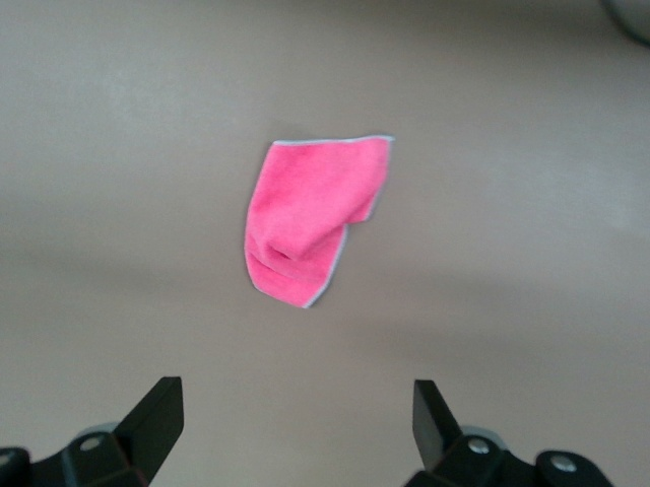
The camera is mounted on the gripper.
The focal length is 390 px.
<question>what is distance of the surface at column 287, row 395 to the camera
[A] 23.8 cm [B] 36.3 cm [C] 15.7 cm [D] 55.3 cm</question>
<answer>D</answer>
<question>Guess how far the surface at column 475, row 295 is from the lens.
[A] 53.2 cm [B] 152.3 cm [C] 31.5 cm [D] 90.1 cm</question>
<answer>A</answer>
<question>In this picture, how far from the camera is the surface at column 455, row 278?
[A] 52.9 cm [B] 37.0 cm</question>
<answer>A</answer>
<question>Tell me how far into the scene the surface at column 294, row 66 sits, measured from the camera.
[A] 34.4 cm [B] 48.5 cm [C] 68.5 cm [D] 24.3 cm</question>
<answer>B</answer>
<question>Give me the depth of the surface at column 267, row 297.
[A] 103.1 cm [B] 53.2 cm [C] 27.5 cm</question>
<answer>B</answer>
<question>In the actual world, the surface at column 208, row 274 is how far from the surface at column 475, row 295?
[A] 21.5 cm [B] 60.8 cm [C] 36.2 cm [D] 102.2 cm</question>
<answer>C</answer>
